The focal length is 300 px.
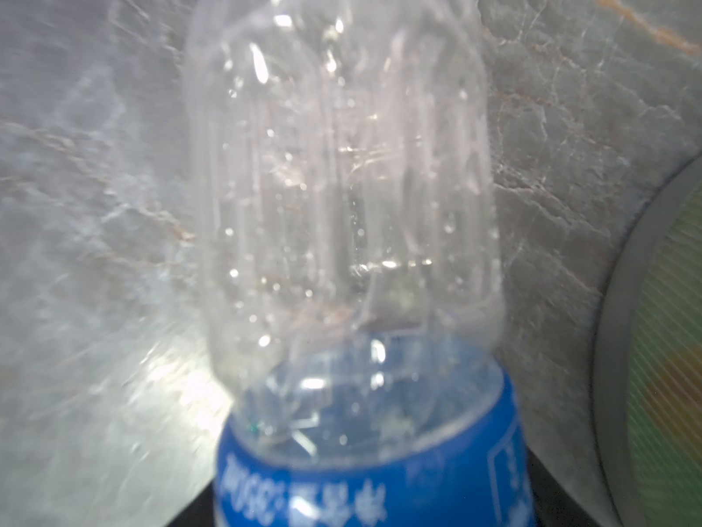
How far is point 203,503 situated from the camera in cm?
6.6

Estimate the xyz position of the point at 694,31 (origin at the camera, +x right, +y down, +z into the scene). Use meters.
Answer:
(0.153, -0.096, 0.114)

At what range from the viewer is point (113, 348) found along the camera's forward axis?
0.389ft

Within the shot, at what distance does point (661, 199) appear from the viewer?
11.2 centimetres

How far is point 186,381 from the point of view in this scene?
0.385 feet

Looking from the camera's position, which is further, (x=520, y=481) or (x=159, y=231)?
(x=159, y=231)

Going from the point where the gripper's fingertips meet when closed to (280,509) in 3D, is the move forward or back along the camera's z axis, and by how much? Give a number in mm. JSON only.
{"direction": "back", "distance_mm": 36}

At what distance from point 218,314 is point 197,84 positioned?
8.3 cm

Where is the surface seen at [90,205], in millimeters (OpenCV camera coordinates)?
(-97, -20, 120)

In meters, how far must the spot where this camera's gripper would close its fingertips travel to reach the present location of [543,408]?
0.066

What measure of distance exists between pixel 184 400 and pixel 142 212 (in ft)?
0.221

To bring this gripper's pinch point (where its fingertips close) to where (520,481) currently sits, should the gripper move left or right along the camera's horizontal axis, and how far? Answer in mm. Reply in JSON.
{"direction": "right", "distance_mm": 25}

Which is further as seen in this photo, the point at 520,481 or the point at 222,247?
the point at 222,247

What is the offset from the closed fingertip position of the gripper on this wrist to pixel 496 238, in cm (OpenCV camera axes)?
(4.5, -5.8, 2.0)

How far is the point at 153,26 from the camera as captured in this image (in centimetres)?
12.1

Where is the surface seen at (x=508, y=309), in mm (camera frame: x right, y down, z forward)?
(64, 17, 114)

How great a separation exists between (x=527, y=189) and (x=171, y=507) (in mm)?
177

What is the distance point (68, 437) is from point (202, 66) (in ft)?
0.449

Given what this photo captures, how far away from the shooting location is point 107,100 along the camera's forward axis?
4.76 inches

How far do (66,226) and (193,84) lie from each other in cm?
6.8

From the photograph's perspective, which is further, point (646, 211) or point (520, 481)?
point (646, 211)

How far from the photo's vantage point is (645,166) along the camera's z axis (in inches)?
4.46

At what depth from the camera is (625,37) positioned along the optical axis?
0.115 metres

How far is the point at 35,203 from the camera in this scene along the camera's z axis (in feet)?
0.396

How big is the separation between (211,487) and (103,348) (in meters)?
0.078
